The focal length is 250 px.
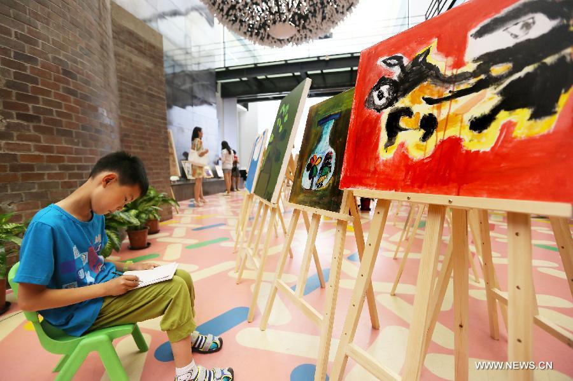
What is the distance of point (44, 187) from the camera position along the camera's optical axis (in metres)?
2.03

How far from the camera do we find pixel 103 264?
1.12 meters

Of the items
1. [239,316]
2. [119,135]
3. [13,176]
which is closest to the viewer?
[239,316]

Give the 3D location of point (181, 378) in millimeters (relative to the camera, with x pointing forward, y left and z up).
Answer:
(972, 404, -720)

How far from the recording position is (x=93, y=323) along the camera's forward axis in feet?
2.99

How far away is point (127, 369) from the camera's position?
1116mm

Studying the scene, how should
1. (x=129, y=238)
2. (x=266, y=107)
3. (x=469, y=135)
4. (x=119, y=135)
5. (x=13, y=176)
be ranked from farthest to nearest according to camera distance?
(x=266, y=107) → (x=119, y=135) → (x=129, y=238) → (x=13, y=176) → (x=469, y=135)

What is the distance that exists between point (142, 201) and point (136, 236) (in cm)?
45

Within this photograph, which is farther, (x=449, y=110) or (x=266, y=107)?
(x=266, y=107)

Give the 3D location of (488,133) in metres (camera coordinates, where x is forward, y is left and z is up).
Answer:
(0.61, -0.49, 0.14)

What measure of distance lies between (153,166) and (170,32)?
4011 millimetres

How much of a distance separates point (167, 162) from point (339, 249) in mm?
3694

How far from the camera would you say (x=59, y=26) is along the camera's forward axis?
6.81ft

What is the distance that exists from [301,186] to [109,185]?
34.5 inches

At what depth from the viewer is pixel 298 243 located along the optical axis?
9.45 feet

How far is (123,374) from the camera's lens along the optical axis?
90 centimetres

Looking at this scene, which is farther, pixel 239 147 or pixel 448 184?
pixel 239 147

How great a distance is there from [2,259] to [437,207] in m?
2.28

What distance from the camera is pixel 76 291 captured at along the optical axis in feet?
2.75

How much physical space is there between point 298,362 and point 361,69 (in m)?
1.28

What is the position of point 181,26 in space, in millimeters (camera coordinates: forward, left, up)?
(6301, 2605, 4086)

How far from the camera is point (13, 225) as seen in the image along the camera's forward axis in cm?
163

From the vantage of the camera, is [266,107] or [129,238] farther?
[266,107]
